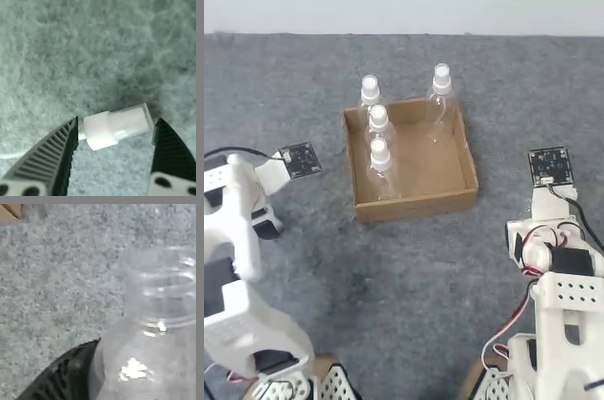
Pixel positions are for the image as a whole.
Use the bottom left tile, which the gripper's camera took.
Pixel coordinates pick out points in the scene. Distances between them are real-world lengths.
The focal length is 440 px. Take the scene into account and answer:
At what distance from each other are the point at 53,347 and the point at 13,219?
5.5 centimetres

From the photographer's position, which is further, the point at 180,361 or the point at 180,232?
the point at 180,232

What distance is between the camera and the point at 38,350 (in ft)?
0.629

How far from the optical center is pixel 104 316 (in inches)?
7.53

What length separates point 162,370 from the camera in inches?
5.03

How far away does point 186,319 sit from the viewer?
0.440 feet

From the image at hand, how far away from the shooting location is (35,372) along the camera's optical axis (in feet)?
0.626

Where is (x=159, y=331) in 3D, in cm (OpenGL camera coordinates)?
(1.8, -0.9, -13.4)

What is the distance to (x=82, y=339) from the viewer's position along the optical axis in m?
0.191

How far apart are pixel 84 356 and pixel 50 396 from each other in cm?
2.0

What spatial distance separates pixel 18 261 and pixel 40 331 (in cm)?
3.1

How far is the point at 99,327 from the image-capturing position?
0.626 feet

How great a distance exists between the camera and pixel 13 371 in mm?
192

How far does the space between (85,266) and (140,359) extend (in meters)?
0.073

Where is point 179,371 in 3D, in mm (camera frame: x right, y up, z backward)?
(23, -20, -127)
